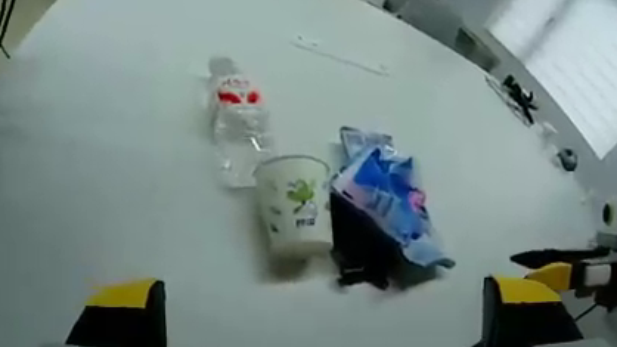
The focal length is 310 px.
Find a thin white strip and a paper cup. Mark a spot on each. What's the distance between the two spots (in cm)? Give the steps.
Thin white strip: at (344, 56), depth ≈ 67.4 cm
Paper cup: at (293, 210), depth ≈ 25.6 cm
Gap in the image plane ≈ 26.1 cm
Depth gap = 67.4 − 25.6 = 41.8 cm
Straight-line distance = √(gap in the image plane² + depth gap²) = √(26.1² + 41.8²) = 49.3 cm
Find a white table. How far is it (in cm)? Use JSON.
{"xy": [108, 163], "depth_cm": 24.6}
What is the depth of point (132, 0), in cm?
43.0
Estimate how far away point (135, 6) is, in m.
0.422
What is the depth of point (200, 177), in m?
0.294
